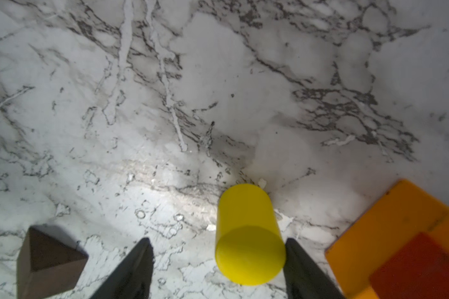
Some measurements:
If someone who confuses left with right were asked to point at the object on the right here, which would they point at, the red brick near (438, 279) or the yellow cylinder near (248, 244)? the yellow cylinder
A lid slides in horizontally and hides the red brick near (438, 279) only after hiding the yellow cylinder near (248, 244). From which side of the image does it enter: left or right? left
